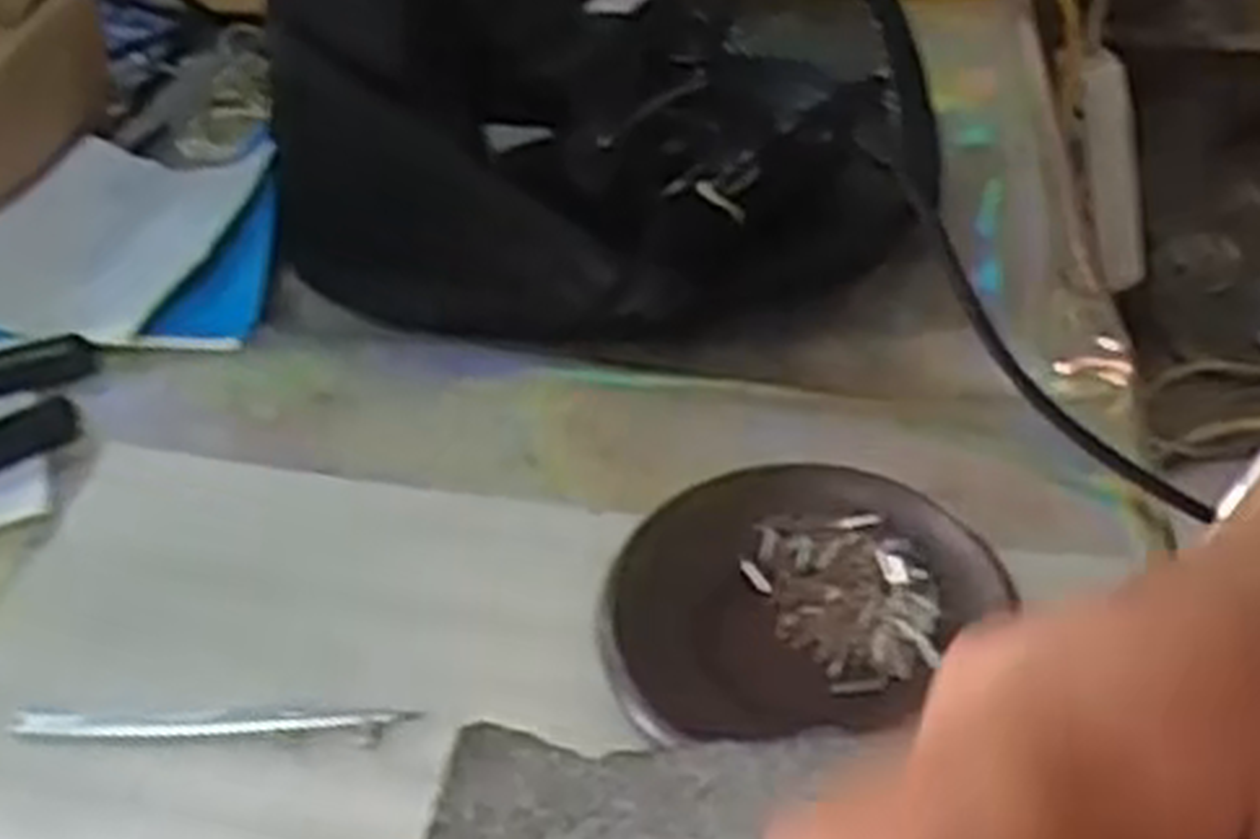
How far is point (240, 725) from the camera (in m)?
0.430
